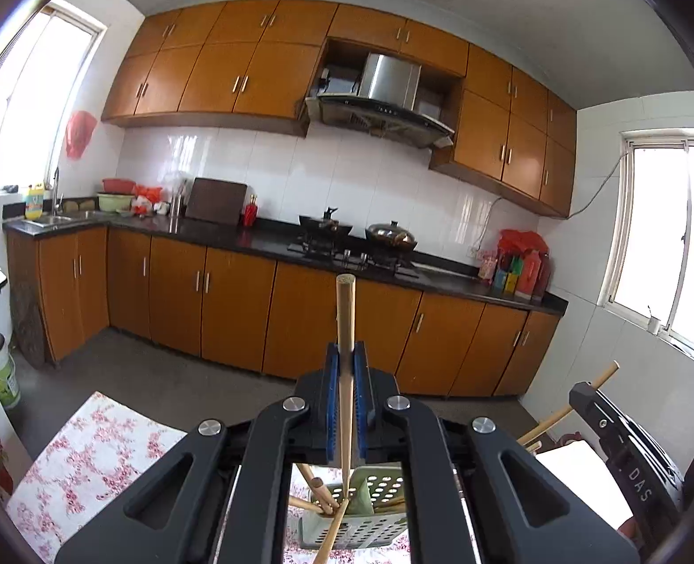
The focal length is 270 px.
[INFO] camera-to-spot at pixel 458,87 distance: 1.3 m
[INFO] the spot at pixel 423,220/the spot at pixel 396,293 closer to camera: The spot at pixel 396,293
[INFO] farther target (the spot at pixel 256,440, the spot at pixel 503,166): The spot at pixel 503,166
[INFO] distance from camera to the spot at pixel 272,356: 1.4 m
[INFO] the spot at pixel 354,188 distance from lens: 1.7 m
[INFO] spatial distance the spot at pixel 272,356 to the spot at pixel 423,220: 1.3 m
